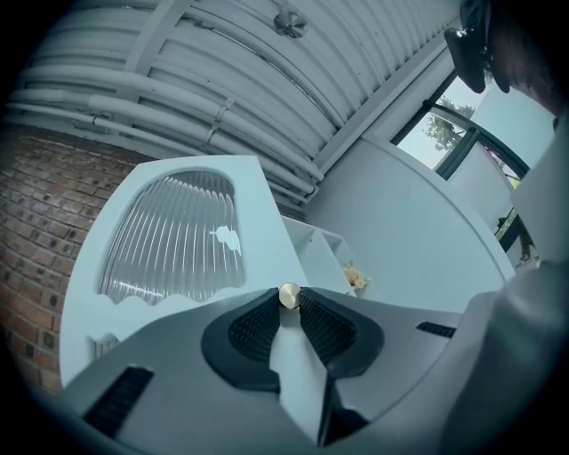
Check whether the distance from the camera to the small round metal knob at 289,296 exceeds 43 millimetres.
Yes
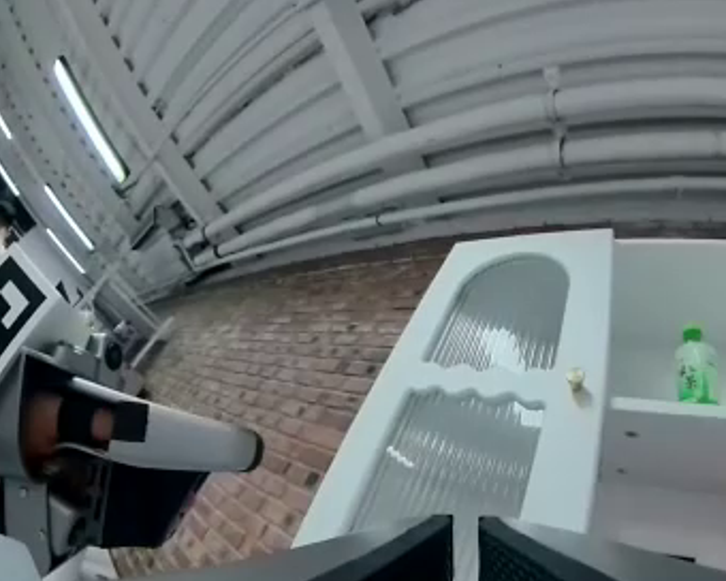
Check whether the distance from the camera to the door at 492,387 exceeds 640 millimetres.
No
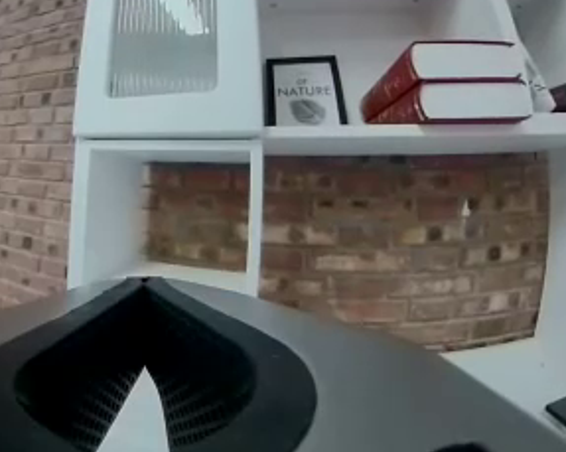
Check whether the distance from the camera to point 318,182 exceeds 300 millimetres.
Yes
